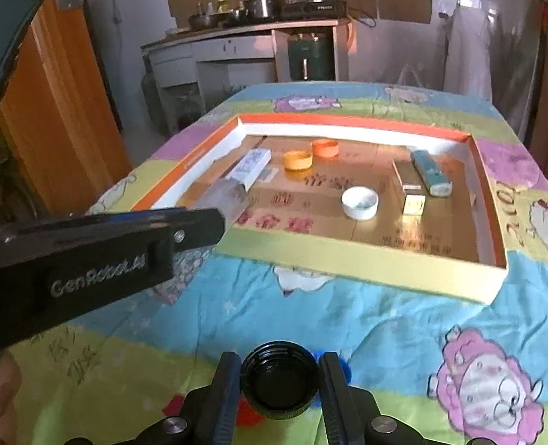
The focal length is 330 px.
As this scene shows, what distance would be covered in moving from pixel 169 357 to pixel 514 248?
0.278 m

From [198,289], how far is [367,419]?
18.1 centimetres

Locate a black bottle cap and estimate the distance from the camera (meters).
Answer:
(280, 386), 0.110 meters

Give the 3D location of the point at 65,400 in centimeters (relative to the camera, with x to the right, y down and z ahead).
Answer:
(-14.3, 11.2, 16.6)

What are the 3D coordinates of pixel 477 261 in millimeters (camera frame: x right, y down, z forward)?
(154, 24, 216)

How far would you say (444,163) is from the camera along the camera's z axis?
0.329 m

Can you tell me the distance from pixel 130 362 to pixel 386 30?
7.149 ft

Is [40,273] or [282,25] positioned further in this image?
[282,25]

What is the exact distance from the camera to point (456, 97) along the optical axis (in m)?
0.570

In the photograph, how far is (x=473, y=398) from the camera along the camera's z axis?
13.9cm

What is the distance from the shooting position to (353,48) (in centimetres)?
186.7

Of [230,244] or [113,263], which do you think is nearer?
[113,263]

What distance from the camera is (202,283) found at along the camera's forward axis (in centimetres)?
23.9

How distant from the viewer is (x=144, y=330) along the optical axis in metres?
0.210

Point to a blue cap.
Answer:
(343, 365)

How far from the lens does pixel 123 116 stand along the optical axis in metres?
2.720

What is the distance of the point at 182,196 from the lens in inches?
13.22

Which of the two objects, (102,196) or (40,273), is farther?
(102,196)

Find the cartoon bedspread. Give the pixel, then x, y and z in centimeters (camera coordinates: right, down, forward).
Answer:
[396,327], at (7.5, 6.3, 18.4)

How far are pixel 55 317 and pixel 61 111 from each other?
0.346 m
